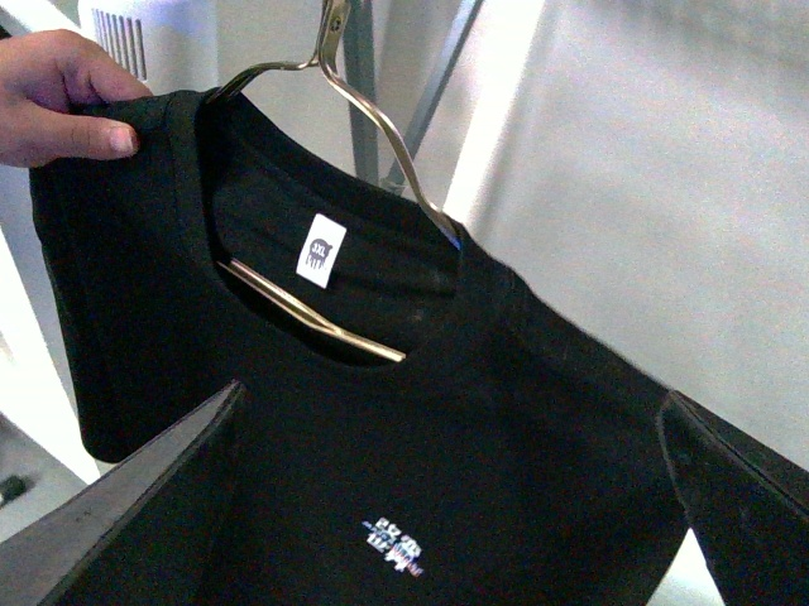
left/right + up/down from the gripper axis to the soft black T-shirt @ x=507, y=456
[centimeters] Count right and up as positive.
3.8, -10.9
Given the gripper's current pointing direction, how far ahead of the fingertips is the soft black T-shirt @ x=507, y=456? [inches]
3.5
